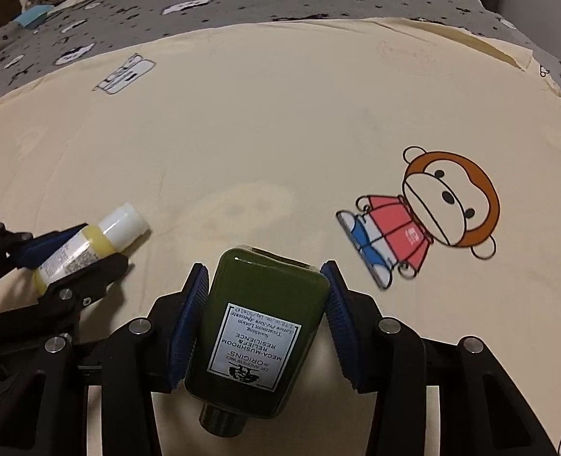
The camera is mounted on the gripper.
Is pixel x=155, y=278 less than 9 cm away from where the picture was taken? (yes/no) No.
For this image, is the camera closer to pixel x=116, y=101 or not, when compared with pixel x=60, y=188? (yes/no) No.
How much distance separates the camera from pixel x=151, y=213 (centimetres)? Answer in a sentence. Relative to the camera, pixel x=151, y=213 sits at a depth of 18.1 cm.
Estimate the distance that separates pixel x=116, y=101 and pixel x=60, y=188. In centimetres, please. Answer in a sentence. From pixel x=116, y=101 to pixel x=60, y=188 it is 11.6 cm.
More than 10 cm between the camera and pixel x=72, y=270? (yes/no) Yes.
